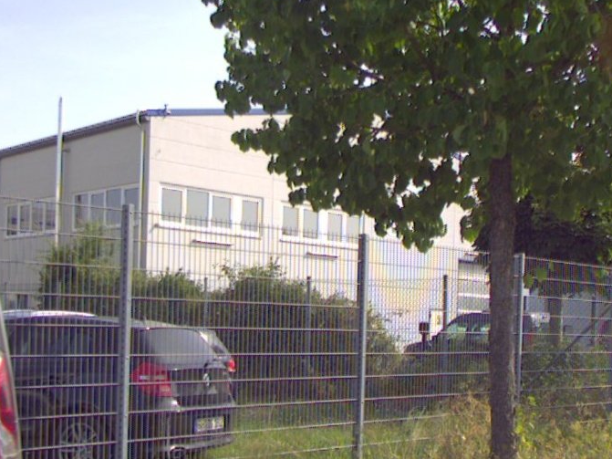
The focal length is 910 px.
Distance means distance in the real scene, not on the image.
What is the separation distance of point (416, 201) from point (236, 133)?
1.26 meters

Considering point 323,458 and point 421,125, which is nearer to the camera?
point 421,125

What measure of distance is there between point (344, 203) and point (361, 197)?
12 centimetres

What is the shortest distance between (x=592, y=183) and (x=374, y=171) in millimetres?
1093

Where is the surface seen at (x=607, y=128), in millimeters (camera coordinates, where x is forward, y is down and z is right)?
(4594, -465, 1462)

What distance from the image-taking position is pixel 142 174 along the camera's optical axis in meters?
26.9

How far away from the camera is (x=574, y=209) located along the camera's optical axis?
16.8 ft

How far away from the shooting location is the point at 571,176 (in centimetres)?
504

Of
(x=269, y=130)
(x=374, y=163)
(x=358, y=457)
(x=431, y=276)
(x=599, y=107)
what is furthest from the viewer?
(x=431, y=276)

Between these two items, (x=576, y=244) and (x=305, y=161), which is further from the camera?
(x=576, y=244)

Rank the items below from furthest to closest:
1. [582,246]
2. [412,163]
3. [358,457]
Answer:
[582,246]
[358,457]
[412,163]

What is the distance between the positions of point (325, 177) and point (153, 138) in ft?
74.5

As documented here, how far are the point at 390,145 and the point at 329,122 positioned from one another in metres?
0.59

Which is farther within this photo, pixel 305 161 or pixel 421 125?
pixel 305 161

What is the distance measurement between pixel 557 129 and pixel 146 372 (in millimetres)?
3417

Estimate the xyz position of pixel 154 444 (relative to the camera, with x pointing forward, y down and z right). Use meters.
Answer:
(6.52, 1.52, -1.12)

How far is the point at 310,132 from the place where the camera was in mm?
5093

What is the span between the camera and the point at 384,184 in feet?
16.2

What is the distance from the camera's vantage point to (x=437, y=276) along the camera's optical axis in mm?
36234

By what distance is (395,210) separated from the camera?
235 inches

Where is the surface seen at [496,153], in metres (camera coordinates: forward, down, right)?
(5.02, -0.38, 1.02)

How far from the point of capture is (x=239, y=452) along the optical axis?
9.26 m

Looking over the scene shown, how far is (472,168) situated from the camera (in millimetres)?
5107
